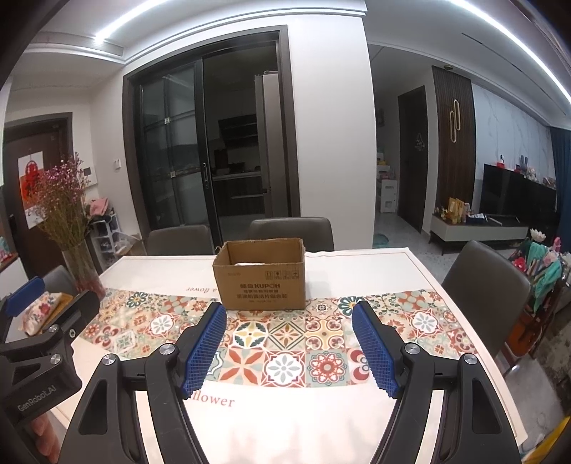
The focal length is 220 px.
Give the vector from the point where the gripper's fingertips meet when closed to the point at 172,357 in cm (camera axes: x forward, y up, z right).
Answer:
(-6.0, -0.7, -4.7)

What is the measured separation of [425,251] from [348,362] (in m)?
2.380

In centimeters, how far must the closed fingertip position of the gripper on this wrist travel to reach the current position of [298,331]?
41.2

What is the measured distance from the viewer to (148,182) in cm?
170.5

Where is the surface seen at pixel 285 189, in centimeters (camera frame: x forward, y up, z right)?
(174.3, 45.7, -2.7)

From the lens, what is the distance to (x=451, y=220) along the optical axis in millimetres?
1999

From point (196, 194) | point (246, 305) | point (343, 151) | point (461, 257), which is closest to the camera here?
point (246, 305)

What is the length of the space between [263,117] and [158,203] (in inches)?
48.83

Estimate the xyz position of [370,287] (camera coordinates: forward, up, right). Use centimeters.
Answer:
(64.1, -12.7, 25.2)

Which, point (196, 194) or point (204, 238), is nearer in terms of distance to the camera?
point (204, 238)

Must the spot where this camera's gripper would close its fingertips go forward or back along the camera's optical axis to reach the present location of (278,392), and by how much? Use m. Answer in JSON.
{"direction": "forward", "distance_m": 0.226}

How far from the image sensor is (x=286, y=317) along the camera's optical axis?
55.5cm

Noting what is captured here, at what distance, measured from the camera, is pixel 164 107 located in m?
1.407

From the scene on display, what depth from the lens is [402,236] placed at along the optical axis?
2.658m

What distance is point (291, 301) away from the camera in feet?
1.837

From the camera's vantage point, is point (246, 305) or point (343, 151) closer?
point (246, 305)

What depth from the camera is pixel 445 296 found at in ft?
1.768

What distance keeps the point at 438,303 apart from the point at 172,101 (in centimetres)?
218.3

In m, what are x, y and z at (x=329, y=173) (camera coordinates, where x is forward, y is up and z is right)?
(1.517, 0.526, 0.296)

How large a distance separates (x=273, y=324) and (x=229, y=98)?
12.308ft

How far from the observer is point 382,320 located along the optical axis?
0.506 m

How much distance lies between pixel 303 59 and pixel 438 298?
65.02 inches

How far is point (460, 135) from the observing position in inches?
70.77

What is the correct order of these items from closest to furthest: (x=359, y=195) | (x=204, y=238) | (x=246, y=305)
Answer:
(x=246, y=305), (x=204, y=238), (x=359, y=195)

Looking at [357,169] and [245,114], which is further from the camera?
[245,114]

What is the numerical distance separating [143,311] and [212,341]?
665mm

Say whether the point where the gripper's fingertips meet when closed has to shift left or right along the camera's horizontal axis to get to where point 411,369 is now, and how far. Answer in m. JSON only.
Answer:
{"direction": "right", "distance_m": 0.045}
